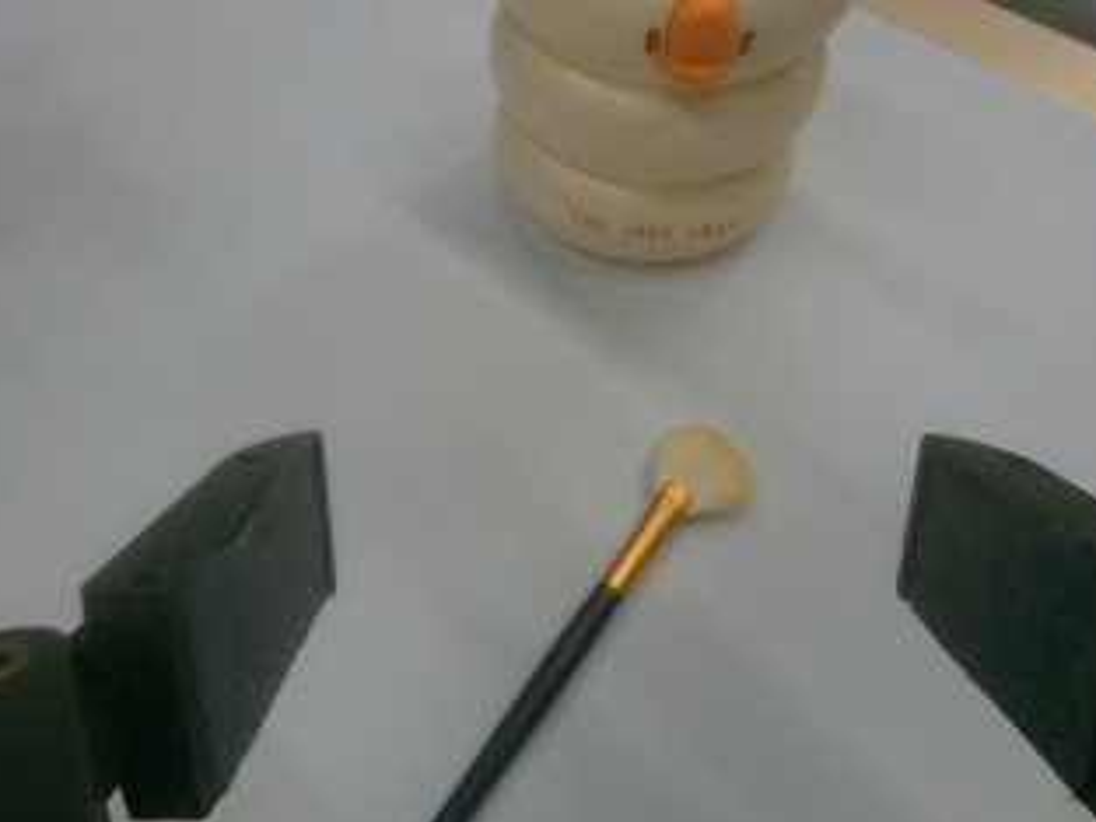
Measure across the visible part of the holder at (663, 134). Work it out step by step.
Real size ≈ 9.5 cm
Edges: (495, 131), (796, 131)
Apparent size = 796 - 495 = 301 px
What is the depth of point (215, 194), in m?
0.269
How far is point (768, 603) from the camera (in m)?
0.194
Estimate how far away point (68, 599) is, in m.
0.190
